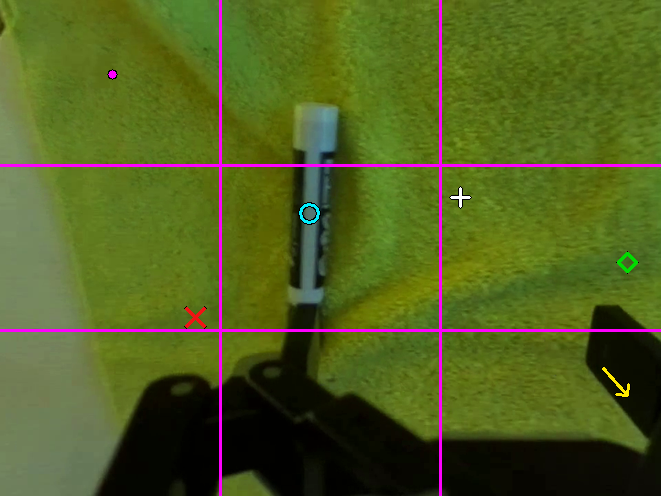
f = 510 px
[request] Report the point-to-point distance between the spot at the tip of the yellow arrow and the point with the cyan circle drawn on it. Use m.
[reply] About 0.143 m
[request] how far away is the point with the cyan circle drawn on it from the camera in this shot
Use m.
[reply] About 0.229 m
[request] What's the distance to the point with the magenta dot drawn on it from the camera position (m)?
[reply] About 0.263 m
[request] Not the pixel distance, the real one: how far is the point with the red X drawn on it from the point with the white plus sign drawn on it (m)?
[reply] About 0.168 m
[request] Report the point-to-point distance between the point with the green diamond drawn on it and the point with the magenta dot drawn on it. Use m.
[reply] About 0.258 m
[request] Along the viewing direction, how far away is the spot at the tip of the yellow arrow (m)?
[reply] About 0.133 m
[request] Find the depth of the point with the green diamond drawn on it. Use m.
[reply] About 0.200 m
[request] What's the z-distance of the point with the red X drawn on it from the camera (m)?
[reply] About 0.298 m
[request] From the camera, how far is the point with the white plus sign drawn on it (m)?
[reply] About 0.217 m
